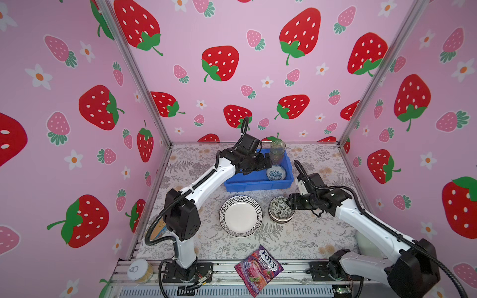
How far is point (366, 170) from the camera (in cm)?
101.2
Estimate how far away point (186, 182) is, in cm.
104.8
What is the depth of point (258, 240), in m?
0.841
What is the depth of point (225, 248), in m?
0.819
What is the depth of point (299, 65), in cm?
88.9
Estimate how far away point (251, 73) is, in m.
0.929
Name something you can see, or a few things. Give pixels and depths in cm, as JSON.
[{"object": "white plate with patterned rim", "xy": [240, 215], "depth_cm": 89.0}]
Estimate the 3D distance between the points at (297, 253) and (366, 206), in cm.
50.3
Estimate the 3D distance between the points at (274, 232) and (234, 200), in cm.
25.0
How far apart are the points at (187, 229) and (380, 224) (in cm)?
50.9
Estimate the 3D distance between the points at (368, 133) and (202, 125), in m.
0.987
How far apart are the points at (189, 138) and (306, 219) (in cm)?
89.5
